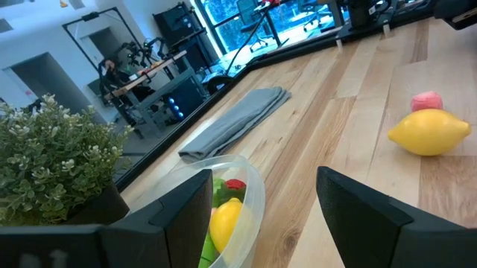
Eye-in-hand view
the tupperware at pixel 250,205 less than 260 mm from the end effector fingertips Yes
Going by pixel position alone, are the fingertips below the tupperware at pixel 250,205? No
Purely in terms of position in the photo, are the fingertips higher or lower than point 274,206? Higher
